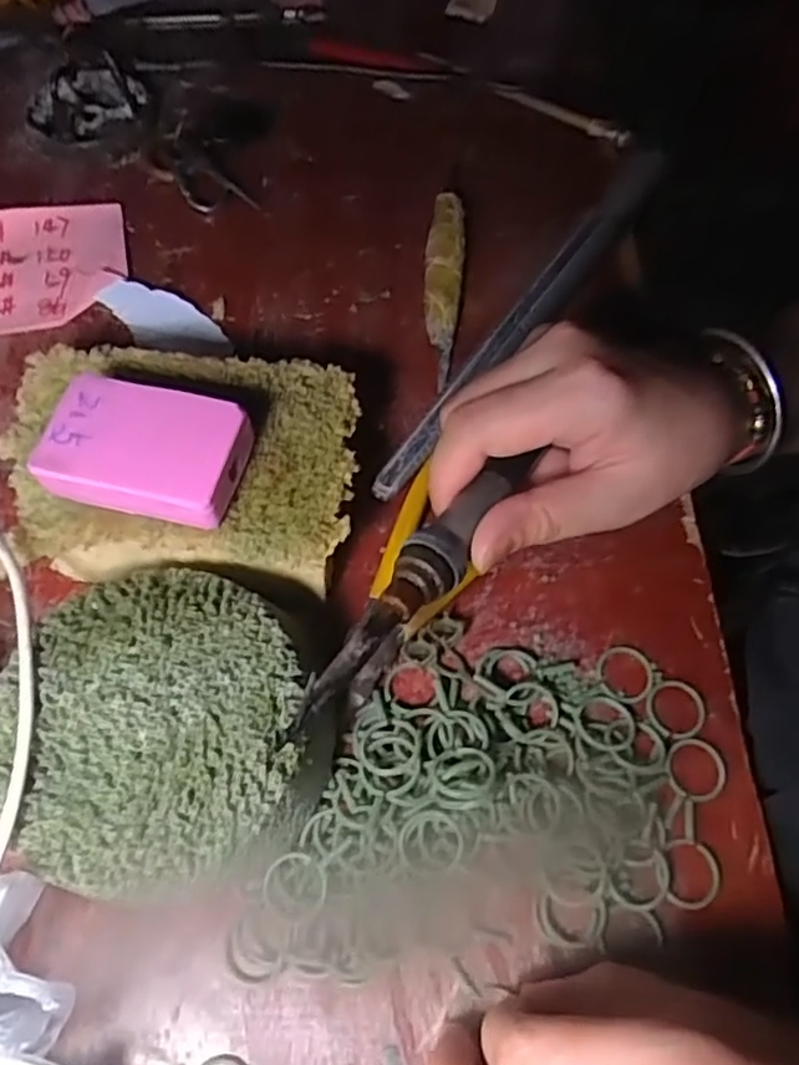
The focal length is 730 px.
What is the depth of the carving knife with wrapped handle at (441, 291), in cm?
36.9
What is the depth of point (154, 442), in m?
0.26
